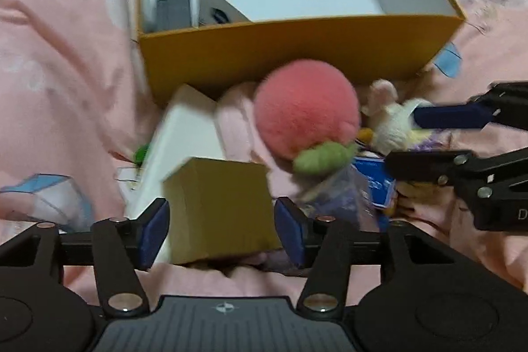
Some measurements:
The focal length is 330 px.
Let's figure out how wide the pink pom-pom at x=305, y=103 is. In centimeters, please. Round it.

8cm.

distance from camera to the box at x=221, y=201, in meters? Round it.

0.19m.

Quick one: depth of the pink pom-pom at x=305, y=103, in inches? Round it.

9in.

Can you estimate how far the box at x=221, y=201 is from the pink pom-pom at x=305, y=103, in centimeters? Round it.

9cm.

